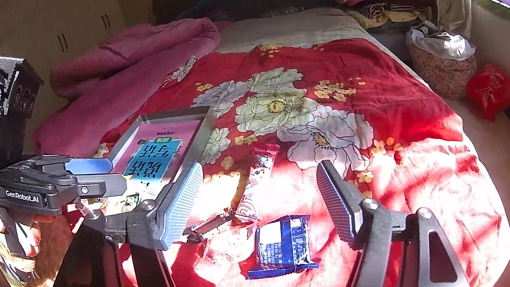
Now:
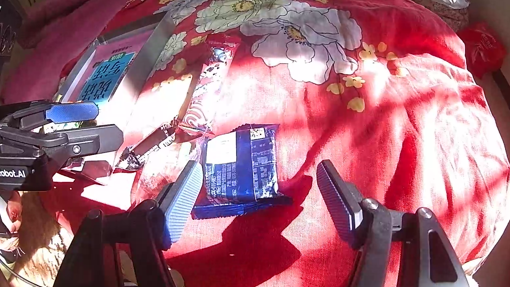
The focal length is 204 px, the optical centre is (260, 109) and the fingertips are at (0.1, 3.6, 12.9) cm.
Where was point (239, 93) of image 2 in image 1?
[279, 190]
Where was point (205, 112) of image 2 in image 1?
[255, 206]
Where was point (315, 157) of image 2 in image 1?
[334, 237]
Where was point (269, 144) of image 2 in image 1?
[304, 229]
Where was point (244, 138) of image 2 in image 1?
[286, 226]
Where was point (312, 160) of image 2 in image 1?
[333, 239]
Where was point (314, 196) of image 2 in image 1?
[333, 261]
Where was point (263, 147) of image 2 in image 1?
[299, 232]
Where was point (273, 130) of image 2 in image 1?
[306, 220]
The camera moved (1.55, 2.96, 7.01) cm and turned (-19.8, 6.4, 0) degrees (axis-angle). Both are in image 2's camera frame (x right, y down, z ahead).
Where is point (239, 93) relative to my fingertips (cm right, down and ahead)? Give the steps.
In image 1: (279, 190)
Lens distortion: too large to triangulate
Depth by eye ≈ 19.4 cm
Right of the camera = (x − centre x) × depth ÷ focal length = (239 − 260) × 19.4 ÷ 204 = -2.0 cm
Down from the camera = (y − centre y) × depth ÷ focal length = (93 − 109) × 19.4 ÷ 204 = -1.5 cm
Offset = (right, down, depth) − fingertips = (-2.0, -1.5, 19.4) − (0.1, 3.6, 12.9) = (-2.1, -5.1, 6.5) cm
If I closed now, would that point be between the fingertips? no
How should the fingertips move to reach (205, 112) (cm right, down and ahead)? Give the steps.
In image 1: (255, 206)
Lens distortion: small
Without the rotation = (255, 206) rotated by (19.8, -6.4, 0) degrees = (233, 130)
Shift in x = 233 − 205 = 28 px
Pixels from centre = 233 − 260 = -27 px
Depth = (focal length × move right − pixels from centre × move ahead) ÷ shift = (204 × 1.55 − (-27) × 7.01) ÷ 28 = (316.2 − (-189.27)) ÷ 28 = 505.47 ÷ 28 = 18.1 cm
Right of the camera ≈ -5.0 cm
Down from the camera ≈ 0.3 cm
Offset = (right, down, depth) − fingertips = (-5.0, 0.3, 18.1) − (0.1, 3.6, 12.9) = (-5.1, -3.3, 5.2) cm
If I closed now, would that point be between the fingertips? no
